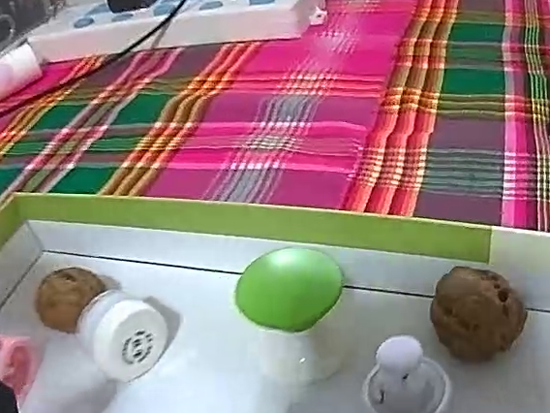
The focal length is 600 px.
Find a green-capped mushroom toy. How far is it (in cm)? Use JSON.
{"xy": [289, 304], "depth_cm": 17.5}
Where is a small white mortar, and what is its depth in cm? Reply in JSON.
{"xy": [405, 387], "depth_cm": 16.5}
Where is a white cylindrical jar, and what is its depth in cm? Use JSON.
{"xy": [129, 335], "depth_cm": 18.9}
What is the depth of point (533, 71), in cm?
32.9
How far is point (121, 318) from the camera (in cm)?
18.3
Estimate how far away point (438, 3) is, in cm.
41.9
